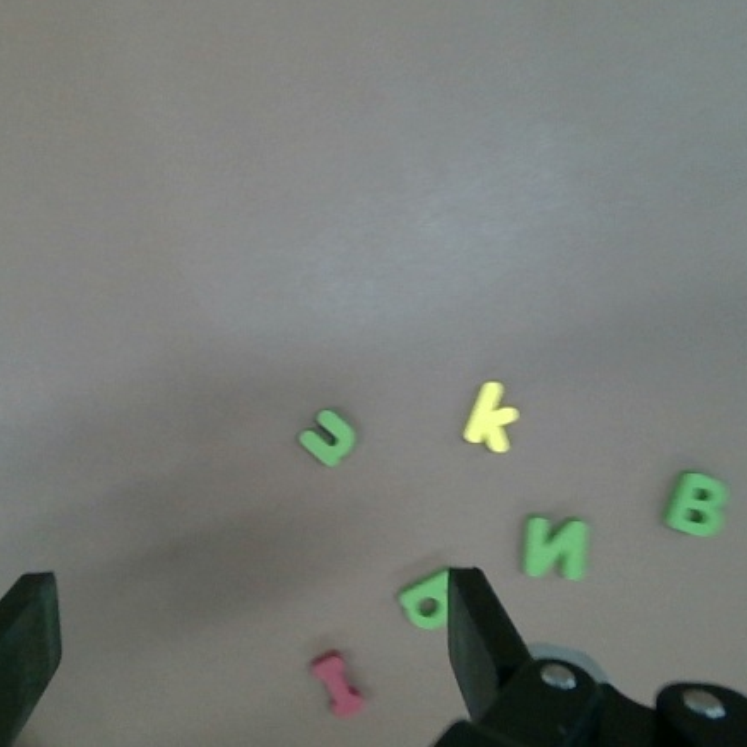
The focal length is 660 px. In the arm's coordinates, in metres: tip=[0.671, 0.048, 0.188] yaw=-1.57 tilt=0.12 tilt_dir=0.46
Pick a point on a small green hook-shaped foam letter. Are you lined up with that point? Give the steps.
Small green hook-shaped foam letter: at (334, 447)
Where the gripper would land: (292, 446)
Gap right in the picture ≈ 0.022 m
Gap up in the picture ≈ 0.000 m
Picture right, in the arm's axes = (cos(yaw), sin(yaw)) = (cos(-1.57), sin(-1.57)) = (0.001, -1.000)
Picture up, in the arm's axes = (-sin(yaw), cos(yaw)) = (1.000, 0.001)
Move = gap right * picture right + gap up * picture up = 0.022 * (0.001, -1.000) + 0.000 * (1.000, 0.001) = (0.000, -0.022) m
Target = tip + move = (0.671, 0.048) + (0.000, -0.022) = (0.671, 0.026) m
Distance to move = sqrt(0.000^2 + (-0.022)^2) = 0.022 m
Lined up (within 0.02 m)? 0.022 >= 0.02, so no
